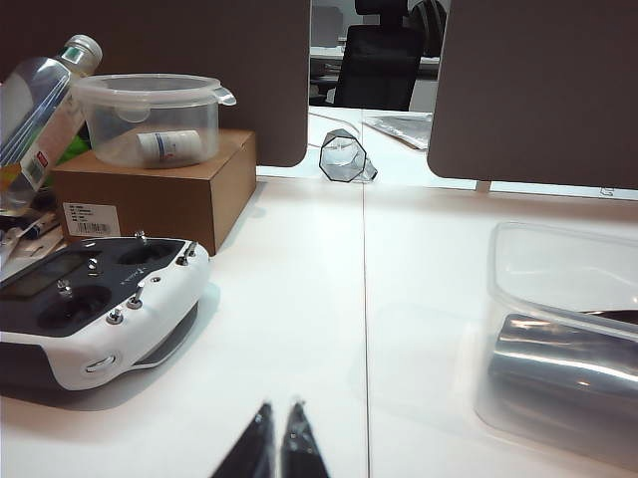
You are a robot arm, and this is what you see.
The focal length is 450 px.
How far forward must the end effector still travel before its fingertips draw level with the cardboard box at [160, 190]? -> Looks like 37.1 cm.
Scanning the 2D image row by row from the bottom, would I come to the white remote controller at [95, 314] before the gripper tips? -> No.
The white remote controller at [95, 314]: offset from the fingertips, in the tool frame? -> The fingertips will meet the white remote controller at [95, 314] after a gripper-frame move of 14.7 cm to the left, 11.1 cm down and 17.5 cm forward.
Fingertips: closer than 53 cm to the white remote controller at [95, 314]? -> yes
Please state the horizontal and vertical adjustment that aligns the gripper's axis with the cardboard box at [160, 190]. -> In the tool frame, pointing the fingers straight at the cardboard box at [160, 190] calls for a shift of 16.7 cm to the left and 10.4 cm down.
